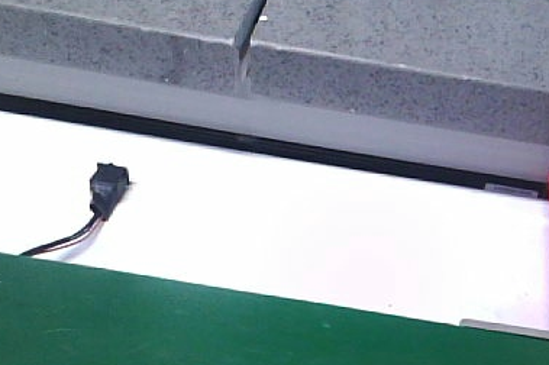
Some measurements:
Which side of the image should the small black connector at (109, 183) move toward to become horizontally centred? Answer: right
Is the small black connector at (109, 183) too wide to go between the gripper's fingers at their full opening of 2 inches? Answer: no
